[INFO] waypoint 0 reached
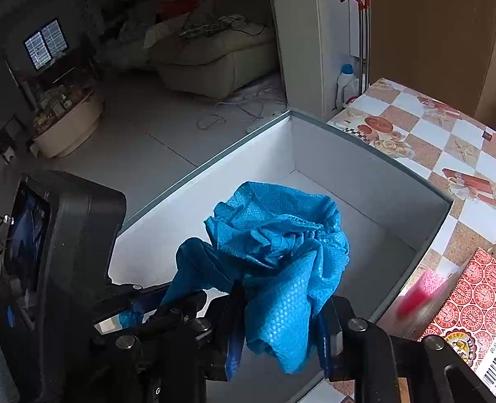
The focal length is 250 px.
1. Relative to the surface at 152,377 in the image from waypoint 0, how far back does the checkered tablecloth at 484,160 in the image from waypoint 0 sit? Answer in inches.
Approximately 8.9 inches.
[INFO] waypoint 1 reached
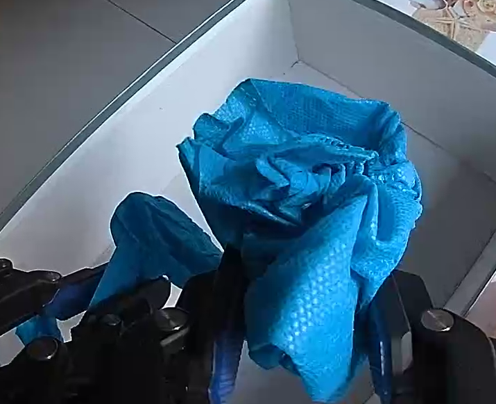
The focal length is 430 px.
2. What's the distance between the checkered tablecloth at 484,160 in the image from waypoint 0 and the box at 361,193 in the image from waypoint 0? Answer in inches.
Approximately 11.2 inches.
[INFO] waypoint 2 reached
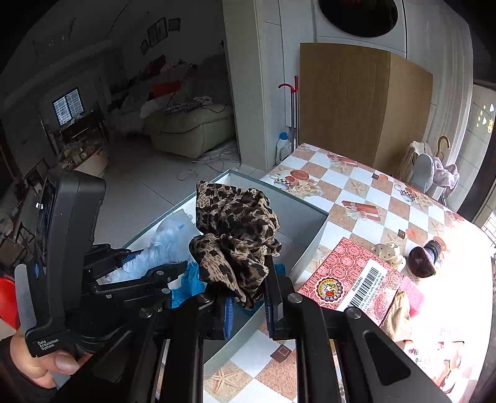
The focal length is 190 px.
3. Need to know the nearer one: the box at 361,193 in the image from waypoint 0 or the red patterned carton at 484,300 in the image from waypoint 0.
The red patterned carton sits closer.
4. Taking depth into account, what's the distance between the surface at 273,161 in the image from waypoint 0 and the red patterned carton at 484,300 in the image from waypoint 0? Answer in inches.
I get 10.7 inches.
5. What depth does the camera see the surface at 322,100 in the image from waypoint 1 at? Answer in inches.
The depth is 4.4 inches.
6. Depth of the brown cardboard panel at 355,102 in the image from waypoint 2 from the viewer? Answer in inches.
Looks like 32.0 inches.
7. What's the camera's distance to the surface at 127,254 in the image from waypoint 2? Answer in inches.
I'd say 6.4 inches.
